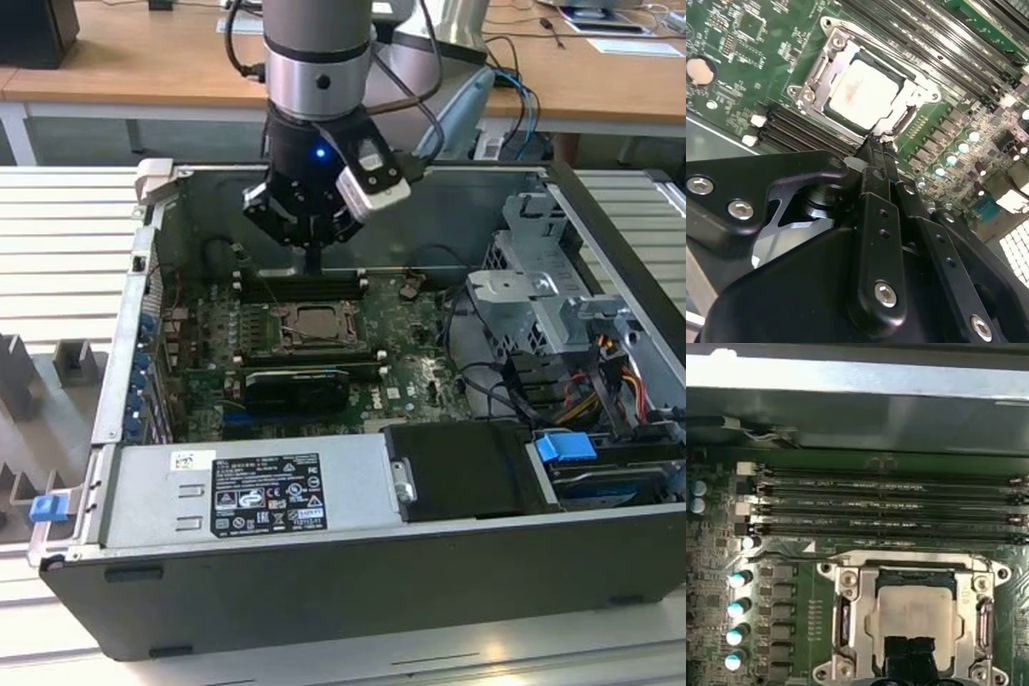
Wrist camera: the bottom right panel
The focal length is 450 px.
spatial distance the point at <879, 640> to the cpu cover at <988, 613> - 2.3 in
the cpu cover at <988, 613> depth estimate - 9.3 in
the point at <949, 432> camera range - 7.5 in
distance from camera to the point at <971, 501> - 9.4 in
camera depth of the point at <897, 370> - 3.7 in
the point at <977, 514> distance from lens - 9.4 in
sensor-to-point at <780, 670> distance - 9.5 in
